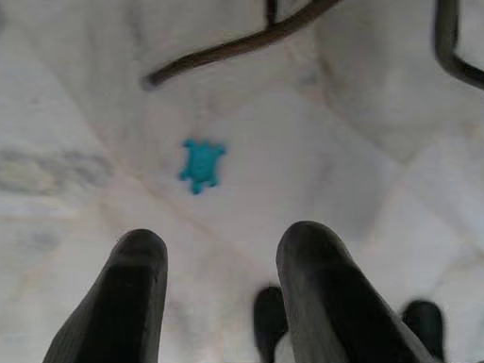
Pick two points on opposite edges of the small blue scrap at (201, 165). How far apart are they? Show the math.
Real size ≈ 8.8 cm
Opposite edges: (198, 193), (205, 140)
Apparent size = √((205 - 198)² + (193 - 140)²) = 53 px
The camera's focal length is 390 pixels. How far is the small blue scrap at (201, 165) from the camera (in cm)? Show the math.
Distance from the camera = focal length × real size / apparent size = 390 × 8.8 / 53 = 64.8 cm
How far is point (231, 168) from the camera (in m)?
0.634
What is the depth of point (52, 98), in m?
0.660
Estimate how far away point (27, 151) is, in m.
0.658
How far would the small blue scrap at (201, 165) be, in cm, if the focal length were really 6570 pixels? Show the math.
Distance from the camera = focal length × real size / apparent size = 6570 × 8.8 / 53 = 1090.9 cm
